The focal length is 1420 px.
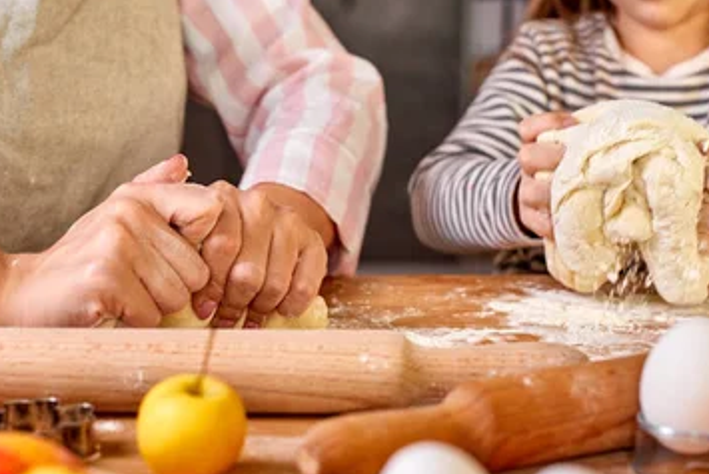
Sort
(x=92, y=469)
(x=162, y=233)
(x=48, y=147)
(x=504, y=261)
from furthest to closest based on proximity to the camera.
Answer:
(x=504, y=261)
(x=48, y=147)
(x=162, y=233)
(x=92, y=469)

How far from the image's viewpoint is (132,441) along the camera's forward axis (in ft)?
3.09

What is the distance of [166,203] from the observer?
3.98 ft

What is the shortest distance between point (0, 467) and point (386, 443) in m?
0.22

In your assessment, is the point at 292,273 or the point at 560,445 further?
the point at 292,273

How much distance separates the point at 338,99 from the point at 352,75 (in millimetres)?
55

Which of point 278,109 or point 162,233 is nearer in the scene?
point 162,233

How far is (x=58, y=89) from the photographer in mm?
1472

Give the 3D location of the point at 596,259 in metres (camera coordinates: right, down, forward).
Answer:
(0.24, 0.02, 1.41)

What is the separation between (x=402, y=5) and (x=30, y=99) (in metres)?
3.25

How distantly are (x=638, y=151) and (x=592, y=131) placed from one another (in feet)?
0.21

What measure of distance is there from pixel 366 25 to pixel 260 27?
300 cm

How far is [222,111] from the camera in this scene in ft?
5.59

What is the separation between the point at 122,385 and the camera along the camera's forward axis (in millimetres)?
982

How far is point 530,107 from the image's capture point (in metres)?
1.85

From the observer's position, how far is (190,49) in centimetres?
168

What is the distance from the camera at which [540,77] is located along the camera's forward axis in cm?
188

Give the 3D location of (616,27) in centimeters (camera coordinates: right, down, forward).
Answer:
(35, -28, 191)

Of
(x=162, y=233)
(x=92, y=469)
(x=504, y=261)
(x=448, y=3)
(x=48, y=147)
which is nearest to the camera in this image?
(x=92, y=469)

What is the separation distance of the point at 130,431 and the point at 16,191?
0.58 metres

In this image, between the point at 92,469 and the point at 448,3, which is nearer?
the point at 92,469

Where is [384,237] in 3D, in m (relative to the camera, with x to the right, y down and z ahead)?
(0.10, 0.00, 4.66)

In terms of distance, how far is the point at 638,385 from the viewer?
933mm
